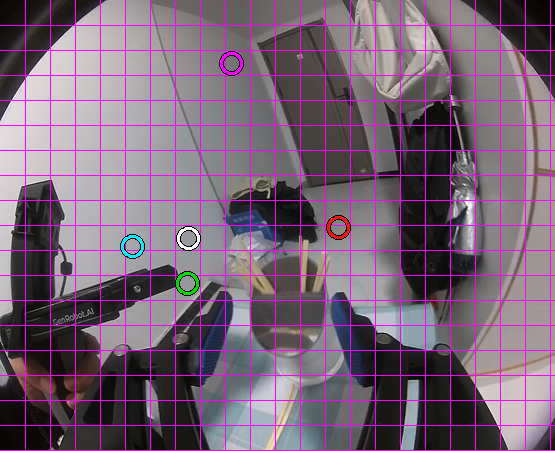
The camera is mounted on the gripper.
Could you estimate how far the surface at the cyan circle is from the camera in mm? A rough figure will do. 873
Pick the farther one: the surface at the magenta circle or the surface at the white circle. surface at the magenta circle
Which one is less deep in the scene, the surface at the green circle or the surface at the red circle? surface at the green circle
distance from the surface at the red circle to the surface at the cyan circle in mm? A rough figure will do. 1342
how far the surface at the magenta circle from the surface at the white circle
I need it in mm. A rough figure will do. 1733
